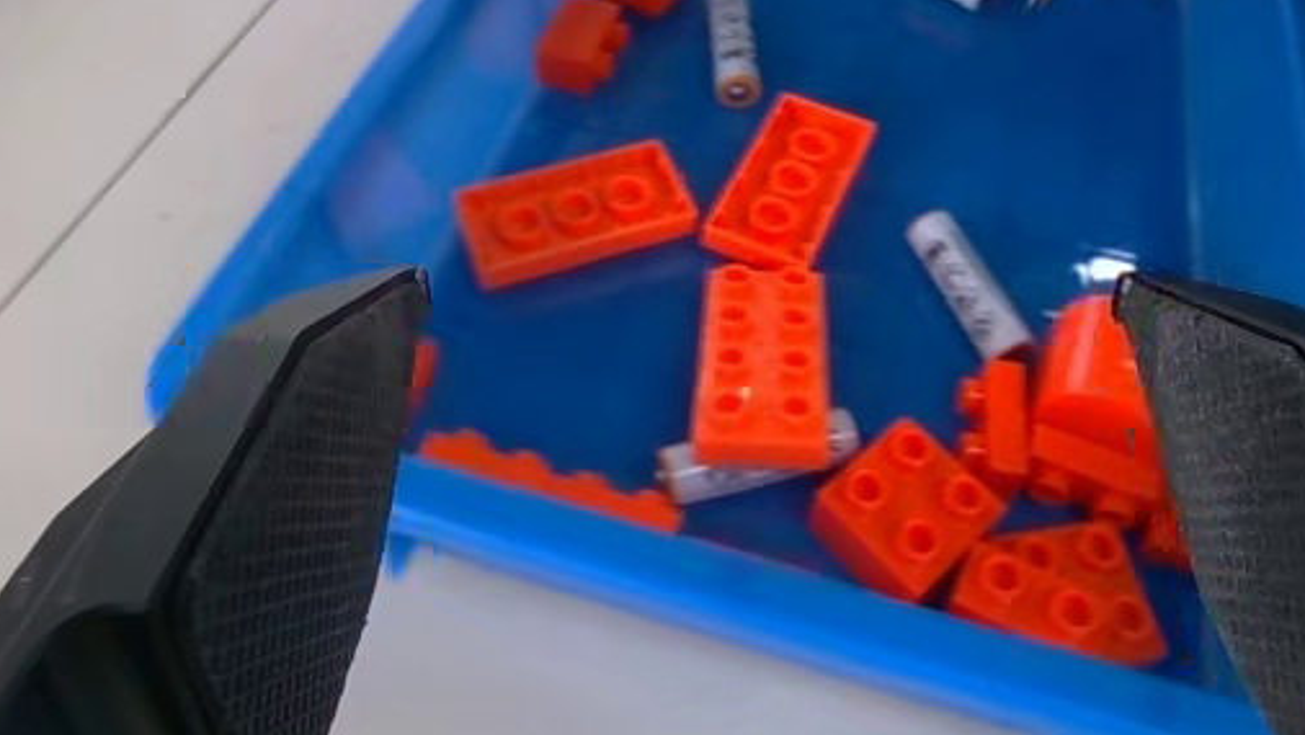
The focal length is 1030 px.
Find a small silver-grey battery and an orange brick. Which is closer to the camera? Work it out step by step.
Small silver-grey battery: at (728, 3), depth ≈ 32.4 cm
Orange brick: at (775, 210), depth ≈ 27.5 cm
Comparison: 27.5 < 32.4
Closer to the camera: orange brick
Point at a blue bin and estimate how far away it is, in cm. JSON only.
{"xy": [1148, 119], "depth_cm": 31.7}
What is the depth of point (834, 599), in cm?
17.1
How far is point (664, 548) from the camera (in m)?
0.175
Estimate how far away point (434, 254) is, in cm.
26.8
